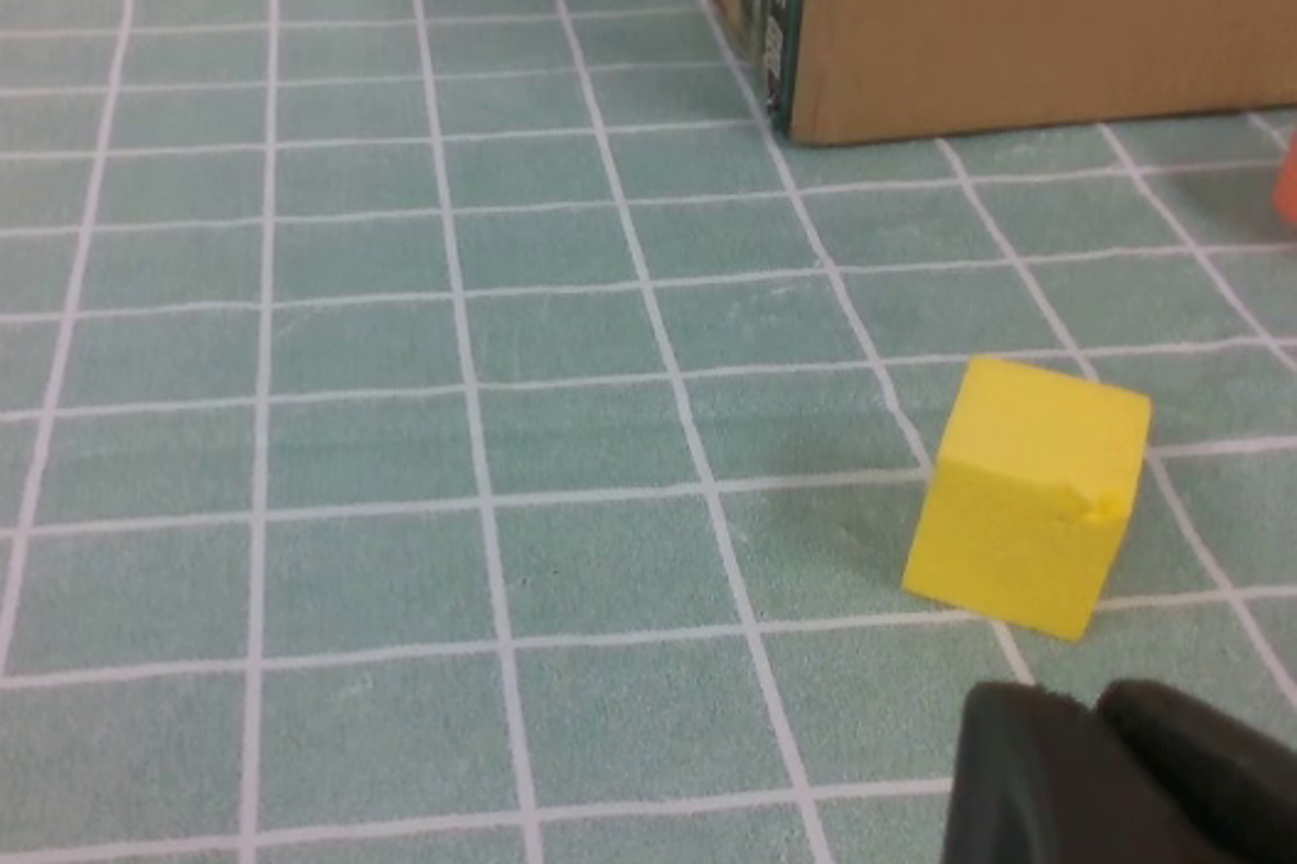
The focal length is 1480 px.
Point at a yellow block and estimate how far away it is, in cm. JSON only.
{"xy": [1027, 493], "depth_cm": 27.3}
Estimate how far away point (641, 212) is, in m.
0.408
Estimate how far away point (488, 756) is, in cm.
27.0
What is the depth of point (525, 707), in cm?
27.9
